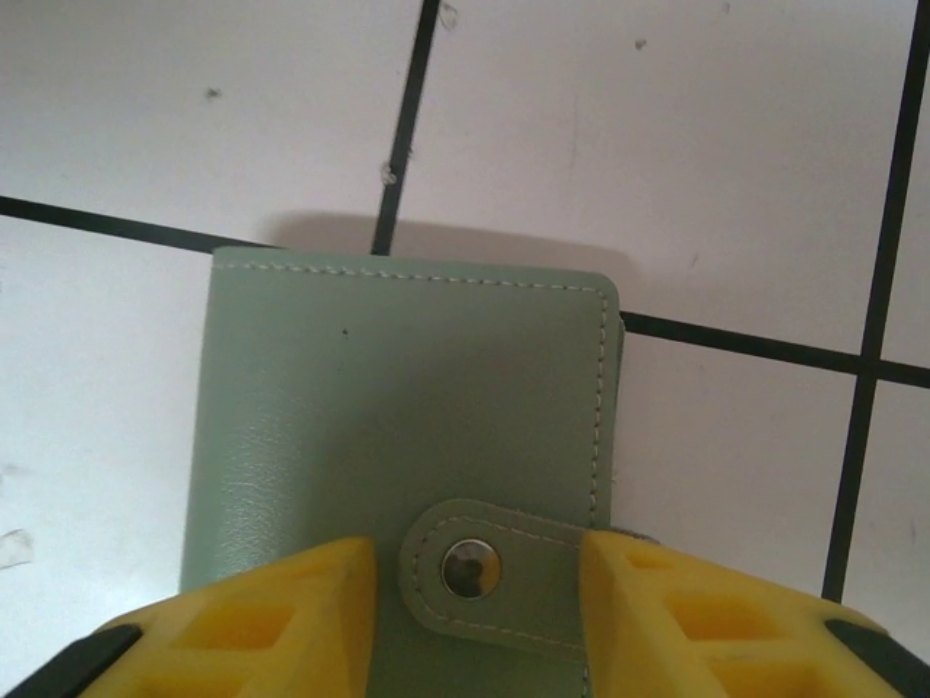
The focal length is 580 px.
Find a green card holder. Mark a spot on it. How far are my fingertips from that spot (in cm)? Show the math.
Where the fingertips would meet: pixel (477, 567), depth: about 9.3 cm
Green card holder: pixel (414, 406), depth: about 9.7 cm
Ahead = object depth - fingertip depth = 9.7 - 9.3 = 0.4 cm
Right of the fingertips: about -1.0 cm
Down from the fingertips: about -2.6 cm
Total distance = sqrt(ahead^2 + right^2 + down^2) = sqrt(0.4^2 + (-1.0)^2 + (-2.6)^2) = 2.8 cm
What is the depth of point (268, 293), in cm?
9.9
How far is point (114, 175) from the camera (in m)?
0.120
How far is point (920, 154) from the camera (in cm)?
11.4
